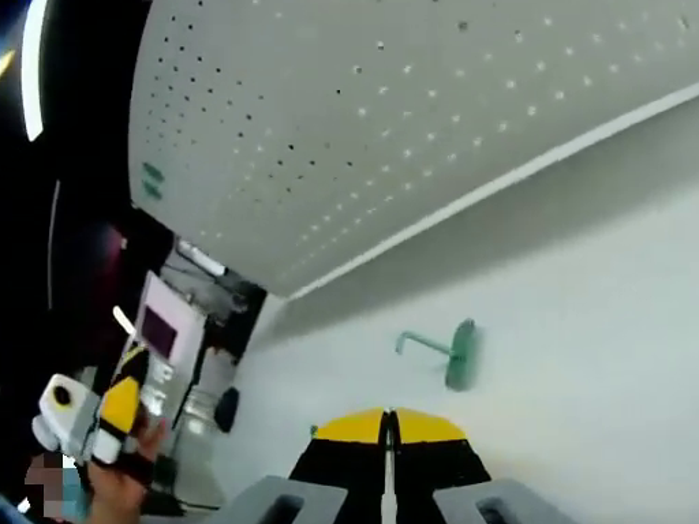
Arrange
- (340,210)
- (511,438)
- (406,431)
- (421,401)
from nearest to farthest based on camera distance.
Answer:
(406,431) < (511,438) < (421,401) < (340,210)

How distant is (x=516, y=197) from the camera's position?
198mm

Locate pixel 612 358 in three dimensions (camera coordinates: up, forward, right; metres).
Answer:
(-0.043, 0.085, 0.118)

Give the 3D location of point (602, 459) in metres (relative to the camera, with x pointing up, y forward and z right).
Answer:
(-0.083, 0.063, 0.102)

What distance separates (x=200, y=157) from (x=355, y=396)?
30.4 cm

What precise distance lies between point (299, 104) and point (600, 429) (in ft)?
0.947

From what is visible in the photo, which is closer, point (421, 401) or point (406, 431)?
point (406, 431)

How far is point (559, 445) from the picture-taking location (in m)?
0.085

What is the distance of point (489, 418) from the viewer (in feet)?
0.411

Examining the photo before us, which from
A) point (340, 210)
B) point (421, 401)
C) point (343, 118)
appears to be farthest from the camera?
point (340, 210)

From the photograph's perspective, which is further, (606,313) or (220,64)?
(220,64)

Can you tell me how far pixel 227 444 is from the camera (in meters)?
0.450

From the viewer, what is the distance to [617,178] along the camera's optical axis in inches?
4.74

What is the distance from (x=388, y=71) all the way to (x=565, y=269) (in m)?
0.176

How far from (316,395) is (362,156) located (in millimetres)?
242

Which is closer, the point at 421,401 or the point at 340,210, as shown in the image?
the point at 421,401

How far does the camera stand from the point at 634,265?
9.4 cm

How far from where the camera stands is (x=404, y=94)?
0.605ft

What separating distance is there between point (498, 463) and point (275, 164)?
11.86 inches

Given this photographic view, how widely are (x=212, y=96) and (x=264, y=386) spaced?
41.2cm

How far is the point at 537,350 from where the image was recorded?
125 millimetres

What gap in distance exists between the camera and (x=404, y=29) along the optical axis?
143 mm

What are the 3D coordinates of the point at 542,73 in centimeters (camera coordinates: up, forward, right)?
(13.2, 13.1, 12.3)
